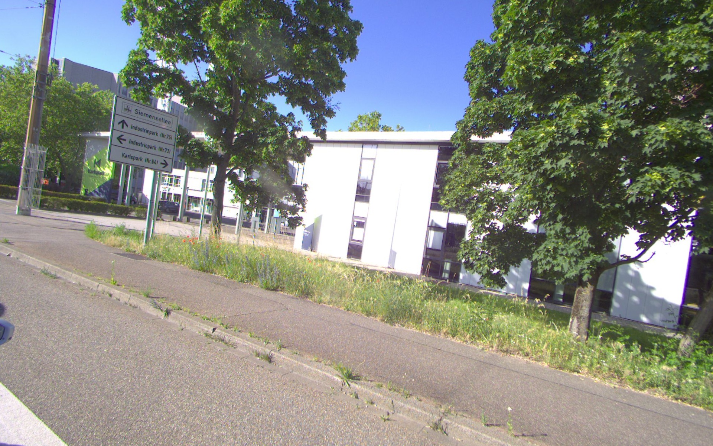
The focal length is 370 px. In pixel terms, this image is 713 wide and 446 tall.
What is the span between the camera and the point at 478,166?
32.3 feet

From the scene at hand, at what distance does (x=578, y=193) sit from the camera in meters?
5.74

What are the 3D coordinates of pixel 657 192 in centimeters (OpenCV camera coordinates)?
(378, -49, 462)

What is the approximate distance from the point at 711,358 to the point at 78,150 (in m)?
62.6

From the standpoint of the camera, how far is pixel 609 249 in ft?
29.7

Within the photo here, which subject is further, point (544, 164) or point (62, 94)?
point (62, 94)

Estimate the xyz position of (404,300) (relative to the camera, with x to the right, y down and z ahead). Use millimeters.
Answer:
(819, 1148, 6513)

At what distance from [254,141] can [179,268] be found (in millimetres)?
6690

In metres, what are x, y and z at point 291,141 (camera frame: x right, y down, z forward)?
(-2.31, -3.05, 12.67)

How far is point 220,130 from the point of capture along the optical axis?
538 inches

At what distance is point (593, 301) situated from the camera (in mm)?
7945

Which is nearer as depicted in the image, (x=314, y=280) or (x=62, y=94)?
(x=314, y=280)

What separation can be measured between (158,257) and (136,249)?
195cm

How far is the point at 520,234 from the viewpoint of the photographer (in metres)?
9.65

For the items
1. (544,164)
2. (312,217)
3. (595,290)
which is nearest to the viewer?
(544,164)

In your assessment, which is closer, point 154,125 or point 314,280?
point 314,280

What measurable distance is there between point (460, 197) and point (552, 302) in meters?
12.7

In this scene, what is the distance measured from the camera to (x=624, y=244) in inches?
671

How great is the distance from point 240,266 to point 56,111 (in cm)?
5286

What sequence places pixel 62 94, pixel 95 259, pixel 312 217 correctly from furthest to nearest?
pixel 62 94, pixel 312 217, pixel 95 259

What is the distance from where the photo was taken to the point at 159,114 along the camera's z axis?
11.2 m

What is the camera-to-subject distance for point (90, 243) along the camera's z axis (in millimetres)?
11563

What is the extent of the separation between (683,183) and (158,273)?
9.09 meters
